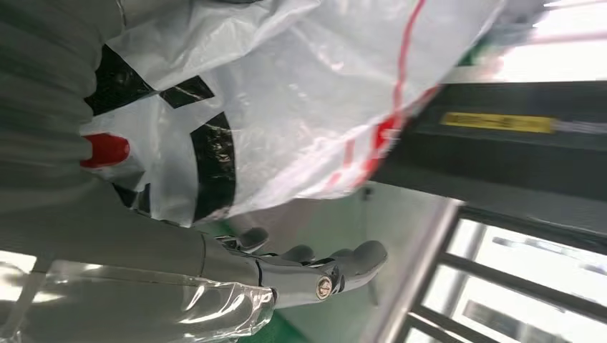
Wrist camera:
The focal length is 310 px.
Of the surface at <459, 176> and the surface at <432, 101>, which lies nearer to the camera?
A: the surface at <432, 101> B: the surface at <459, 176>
B: the surface at <459, 176>
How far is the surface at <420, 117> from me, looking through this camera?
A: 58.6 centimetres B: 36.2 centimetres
B: 36.2 centimetres
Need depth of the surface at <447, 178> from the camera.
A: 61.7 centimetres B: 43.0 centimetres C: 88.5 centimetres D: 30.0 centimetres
D: 30.0 centimetres
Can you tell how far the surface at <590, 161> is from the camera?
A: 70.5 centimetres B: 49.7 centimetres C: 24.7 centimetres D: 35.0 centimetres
C: 24.7 centimetres
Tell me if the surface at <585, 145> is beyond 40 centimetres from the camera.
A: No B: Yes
A: No
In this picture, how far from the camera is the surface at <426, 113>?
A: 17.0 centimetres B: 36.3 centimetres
B: 36.3 centimetres
